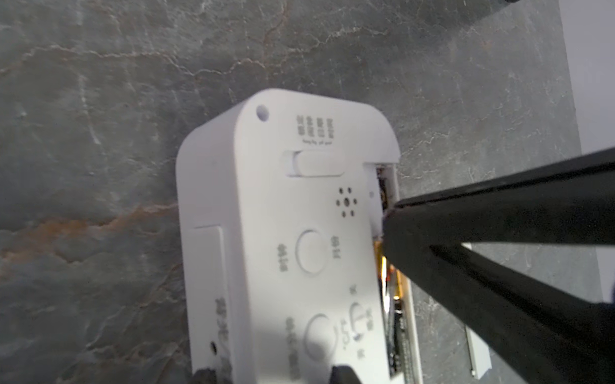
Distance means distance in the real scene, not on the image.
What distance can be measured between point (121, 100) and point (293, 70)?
8.5cm

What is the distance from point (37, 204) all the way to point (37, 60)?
0.136 feet

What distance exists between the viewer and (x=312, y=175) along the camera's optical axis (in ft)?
0.339

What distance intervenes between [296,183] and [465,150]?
0.229 metres

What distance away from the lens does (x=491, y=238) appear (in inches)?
3.67

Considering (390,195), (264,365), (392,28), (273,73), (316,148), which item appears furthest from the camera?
(392,28)

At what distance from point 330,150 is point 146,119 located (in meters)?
0.066

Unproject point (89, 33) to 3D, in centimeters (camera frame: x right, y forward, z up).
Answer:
(-7.3, 10.6, 5.0)

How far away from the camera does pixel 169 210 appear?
0.385ft

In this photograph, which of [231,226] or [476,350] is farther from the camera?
[476,350]

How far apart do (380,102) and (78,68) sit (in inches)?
6.46

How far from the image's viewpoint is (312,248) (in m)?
0.099

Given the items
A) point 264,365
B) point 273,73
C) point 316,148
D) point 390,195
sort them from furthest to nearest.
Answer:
point 273,73, point 390,195, point 316,148, point 264,365

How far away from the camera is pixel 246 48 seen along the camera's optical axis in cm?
15.0

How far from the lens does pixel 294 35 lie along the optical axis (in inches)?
6.78

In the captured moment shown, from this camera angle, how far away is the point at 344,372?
3.58 inches

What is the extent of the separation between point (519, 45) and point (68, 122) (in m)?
0.466

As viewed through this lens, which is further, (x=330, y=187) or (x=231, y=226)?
(x=330, y=187)

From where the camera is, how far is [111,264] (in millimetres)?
102

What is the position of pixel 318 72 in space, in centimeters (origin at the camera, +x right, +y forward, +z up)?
(0.5, 18.1, 5.9)

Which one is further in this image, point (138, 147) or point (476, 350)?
point (476, 350)

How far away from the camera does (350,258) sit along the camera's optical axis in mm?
110

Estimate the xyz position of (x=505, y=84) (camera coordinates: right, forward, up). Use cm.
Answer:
(19.3, 36.8, 10.0)
